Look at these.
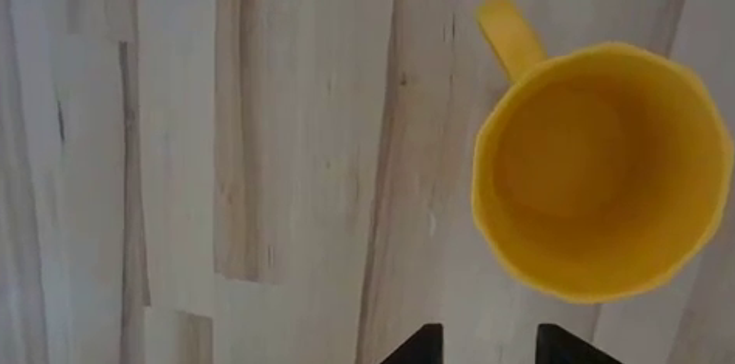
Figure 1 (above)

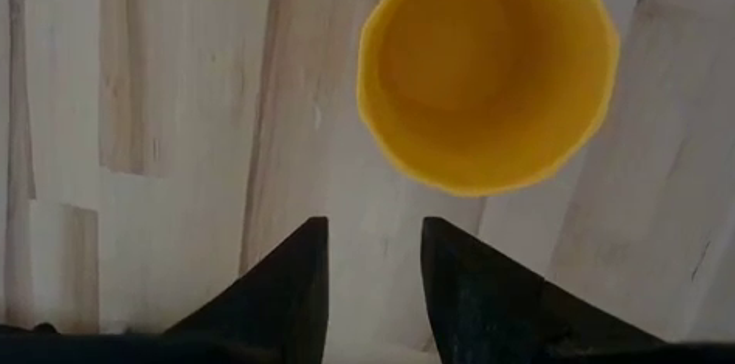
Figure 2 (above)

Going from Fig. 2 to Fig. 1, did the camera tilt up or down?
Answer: Up.
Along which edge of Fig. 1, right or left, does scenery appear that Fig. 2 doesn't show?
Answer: Left.
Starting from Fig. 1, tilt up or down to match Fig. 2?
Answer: Down.
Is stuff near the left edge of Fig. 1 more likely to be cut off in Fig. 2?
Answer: Yes.
